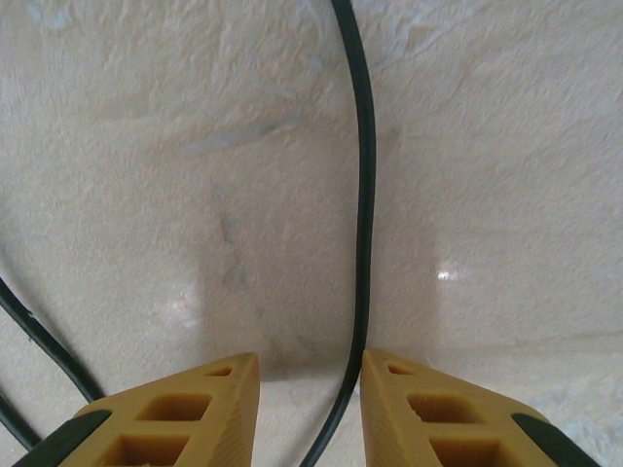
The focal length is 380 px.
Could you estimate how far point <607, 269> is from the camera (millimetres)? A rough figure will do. 85 mm
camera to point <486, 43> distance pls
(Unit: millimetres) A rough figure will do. 71 mm
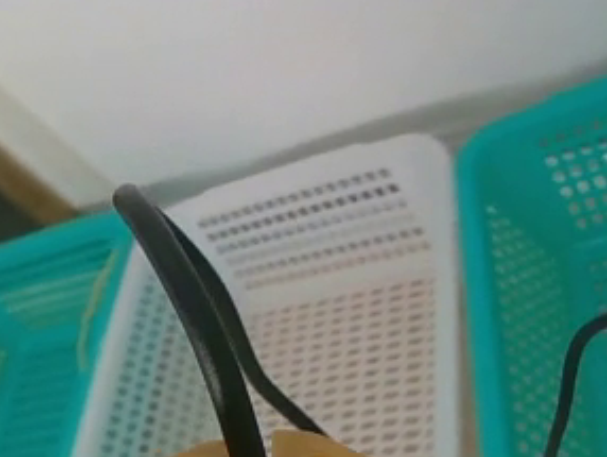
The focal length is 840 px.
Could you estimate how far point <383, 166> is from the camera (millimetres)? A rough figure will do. 576 mm
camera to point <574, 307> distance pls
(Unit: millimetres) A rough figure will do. 539 mm
